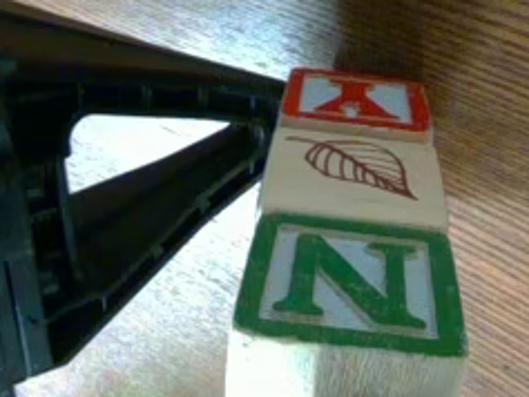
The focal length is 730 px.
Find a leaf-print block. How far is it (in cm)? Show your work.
Pixel: (340, 175)
Opposite edges: (265, 168), (441, 185)
Size in the image = sqrt((441 - 265)^2 + (185 - 168)^2) = 177 px
Actual size ≈ 3.0 cm
Depth = focal length * actual size / size in the image = 730 * 3.0 / 177 = 12.4 cm
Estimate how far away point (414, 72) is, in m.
0.17
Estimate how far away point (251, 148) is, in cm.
16.8
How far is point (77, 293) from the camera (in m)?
0.14
